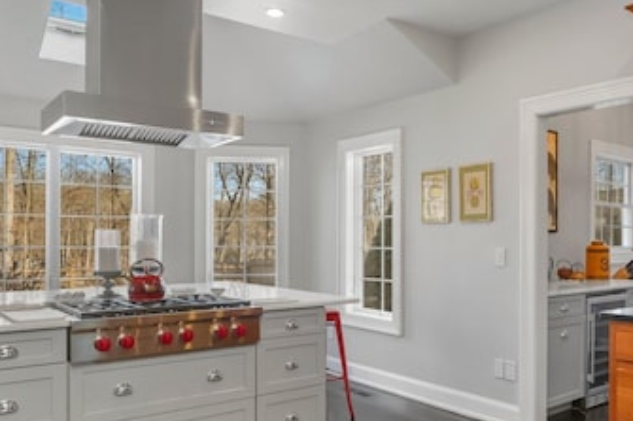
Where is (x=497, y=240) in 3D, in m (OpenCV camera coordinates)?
(1.22, 0.20, 3.99)

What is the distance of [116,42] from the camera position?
3.42 meters

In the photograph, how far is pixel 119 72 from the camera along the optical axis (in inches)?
134

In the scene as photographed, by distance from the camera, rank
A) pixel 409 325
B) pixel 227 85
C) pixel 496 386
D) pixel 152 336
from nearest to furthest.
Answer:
pixel 152 336
pixel 496 386
pixel 409 325
pixel 227 85

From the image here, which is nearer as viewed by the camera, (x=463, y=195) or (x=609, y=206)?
(x=463, y=195)

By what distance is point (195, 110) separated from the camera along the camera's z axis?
351 cm

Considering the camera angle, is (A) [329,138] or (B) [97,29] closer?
(B) [97,29]

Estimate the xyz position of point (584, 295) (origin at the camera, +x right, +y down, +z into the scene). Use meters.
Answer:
(1.94, 0.61, 4.17)

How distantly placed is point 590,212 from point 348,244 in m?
2.21

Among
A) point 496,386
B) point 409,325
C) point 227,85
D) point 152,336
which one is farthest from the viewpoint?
point 227,85

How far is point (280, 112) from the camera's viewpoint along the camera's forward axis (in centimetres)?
597

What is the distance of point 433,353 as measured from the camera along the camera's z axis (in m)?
4.47

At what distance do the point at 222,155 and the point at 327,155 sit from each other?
3.32 ft

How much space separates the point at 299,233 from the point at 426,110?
6.69 ft

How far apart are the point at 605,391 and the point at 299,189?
3.36 meters

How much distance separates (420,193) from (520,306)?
4.18 ft

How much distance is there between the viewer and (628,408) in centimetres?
247

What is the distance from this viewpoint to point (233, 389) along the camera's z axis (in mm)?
3351

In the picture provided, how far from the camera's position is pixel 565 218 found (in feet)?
16.4

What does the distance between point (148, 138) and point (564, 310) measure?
2.87m

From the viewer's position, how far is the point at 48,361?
2.88 meters

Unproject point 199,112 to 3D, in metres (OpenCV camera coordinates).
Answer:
(-0.61, -0.52, 3.51)

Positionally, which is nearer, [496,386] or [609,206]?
[496,386]
